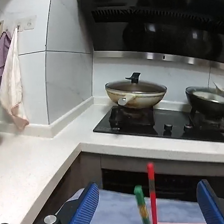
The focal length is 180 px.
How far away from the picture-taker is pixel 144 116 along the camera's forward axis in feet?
3.019

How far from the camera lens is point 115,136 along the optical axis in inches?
29.26

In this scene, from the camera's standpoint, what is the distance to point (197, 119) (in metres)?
0.884

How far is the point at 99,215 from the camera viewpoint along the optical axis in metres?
0.400

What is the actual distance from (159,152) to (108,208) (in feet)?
0.993

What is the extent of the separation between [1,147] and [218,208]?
779mm

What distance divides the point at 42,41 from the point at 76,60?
312mm

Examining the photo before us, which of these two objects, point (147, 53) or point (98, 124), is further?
point (147, 53)

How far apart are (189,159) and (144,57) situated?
0.687 meters

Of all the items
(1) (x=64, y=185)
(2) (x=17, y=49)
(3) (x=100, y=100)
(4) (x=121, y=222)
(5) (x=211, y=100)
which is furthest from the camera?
(3) (x=100, y=100)

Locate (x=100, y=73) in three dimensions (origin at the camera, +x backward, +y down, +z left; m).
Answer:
(-1.208, -0.266, 0.084)

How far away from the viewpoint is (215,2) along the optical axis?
0.619m

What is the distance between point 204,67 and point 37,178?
3.653ft

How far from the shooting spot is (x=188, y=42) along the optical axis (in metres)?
0.915

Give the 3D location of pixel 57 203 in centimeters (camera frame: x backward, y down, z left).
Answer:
(-51.3, 28.9, 19.3)

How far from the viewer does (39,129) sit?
723 millimetres

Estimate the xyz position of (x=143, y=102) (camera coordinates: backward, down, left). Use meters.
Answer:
(-0.821, -0.045, -0.143)

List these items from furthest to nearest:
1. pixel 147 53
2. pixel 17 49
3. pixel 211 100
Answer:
pixel 147 53 → pixel 211 100 → pixel 17 49

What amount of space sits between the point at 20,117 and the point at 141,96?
1.768 ft

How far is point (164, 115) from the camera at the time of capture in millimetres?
1009

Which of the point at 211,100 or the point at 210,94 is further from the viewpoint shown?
the point at 210,94

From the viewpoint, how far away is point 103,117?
0.959 meters

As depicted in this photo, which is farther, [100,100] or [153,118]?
[100,100]
